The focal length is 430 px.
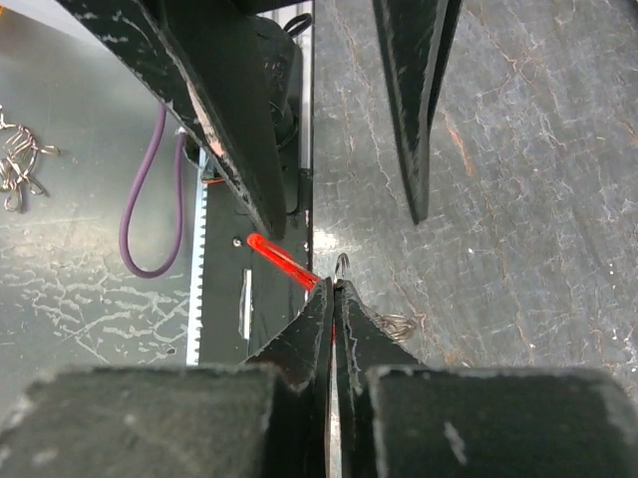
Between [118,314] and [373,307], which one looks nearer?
[373,307]

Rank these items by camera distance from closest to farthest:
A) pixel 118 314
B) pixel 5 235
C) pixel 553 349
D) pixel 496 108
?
pixel 553 349 < pixel 496 108 < pixel 118 314 < pixel 5 235

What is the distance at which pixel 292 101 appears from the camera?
48.2 centimetres

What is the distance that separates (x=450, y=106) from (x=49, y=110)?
1.574 feet

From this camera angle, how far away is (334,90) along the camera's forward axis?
48.2 cm

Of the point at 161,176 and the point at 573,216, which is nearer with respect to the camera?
the point at 573,216

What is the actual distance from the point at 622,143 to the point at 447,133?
0.172m

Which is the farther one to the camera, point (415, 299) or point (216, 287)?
point (216, 287)

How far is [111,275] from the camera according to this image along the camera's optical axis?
485 millimetres

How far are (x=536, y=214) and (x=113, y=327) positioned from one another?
0.456 metres

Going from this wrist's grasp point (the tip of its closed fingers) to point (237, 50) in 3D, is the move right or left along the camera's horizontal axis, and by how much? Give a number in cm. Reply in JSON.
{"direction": "left", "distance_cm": 3.1}

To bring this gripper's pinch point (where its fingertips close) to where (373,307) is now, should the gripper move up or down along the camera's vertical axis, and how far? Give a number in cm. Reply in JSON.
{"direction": "down", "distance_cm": 5.1}

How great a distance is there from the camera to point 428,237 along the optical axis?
1.415 feet

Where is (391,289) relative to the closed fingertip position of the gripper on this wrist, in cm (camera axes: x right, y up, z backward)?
(6.7, -3.3, -28.0)

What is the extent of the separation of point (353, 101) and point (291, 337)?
0.421m

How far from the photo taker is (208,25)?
117 millimetres

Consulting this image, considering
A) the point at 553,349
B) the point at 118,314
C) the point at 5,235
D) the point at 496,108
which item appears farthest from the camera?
the point at 5,235

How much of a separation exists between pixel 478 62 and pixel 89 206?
465 mm

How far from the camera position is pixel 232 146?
0.123 metres

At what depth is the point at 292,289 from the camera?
1.462ft

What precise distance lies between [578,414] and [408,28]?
0.288 feet

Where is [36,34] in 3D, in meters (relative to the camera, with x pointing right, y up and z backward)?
(-0.363, 0.264, -0.570)

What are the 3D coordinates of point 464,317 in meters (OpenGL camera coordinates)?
(0.141, -0.076, -0.411)

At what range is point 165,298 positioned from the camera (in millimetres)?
467

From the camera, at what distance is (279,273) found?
0.450 meters

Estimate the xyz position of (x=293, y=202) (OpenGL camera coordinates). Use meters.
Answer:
(-0.026, 0.039, -0.461)

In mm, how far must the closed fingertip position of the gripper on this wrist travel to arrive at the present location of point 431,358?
296
